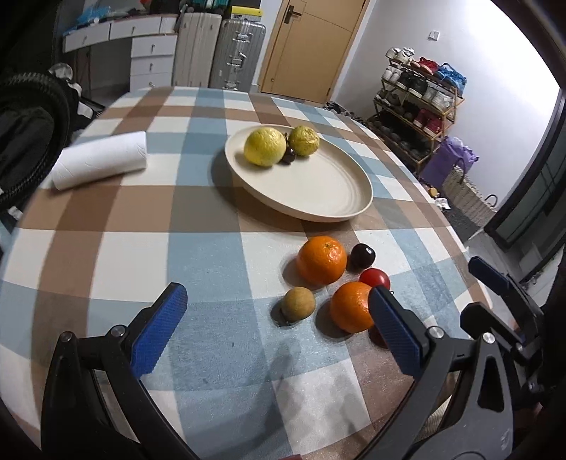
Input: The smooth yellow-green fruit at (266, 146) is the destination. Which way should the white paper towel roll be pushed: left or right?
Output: Right
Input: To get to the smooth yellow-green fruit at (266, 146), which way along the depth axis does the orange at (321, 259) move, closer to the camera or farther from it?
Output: Farther
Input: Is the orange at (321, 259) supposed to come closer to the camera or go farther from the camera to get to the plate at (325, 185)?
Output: Farther
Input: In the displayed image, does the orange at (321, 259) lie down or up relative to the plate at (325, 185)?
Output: Down
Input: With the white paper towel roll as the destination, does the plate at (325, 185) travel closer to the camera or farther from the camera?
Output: Closer
